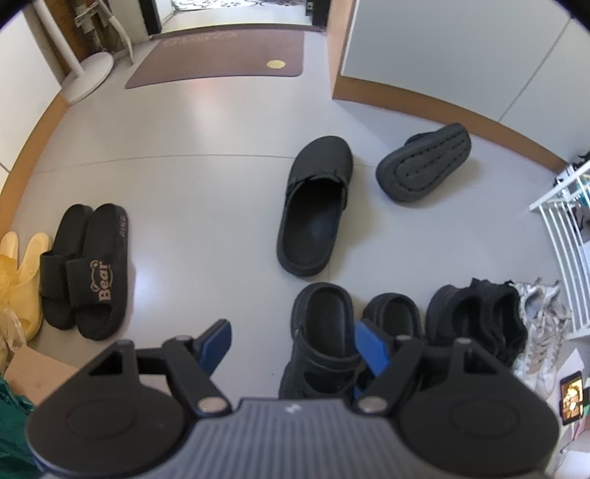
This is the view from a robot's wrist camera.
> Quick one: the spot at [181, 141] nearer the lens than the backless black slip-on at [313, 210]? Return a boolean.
False
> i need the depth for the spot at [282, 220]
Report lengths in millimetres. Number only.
471
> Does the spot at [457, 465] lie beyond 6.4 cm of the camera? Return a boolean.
False
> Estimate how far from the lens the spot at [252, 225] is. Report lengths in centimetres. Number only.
50.5
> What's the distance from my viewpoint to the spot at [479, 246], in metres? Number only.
0.526
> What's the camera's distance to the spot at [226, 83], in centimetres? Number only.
63.6
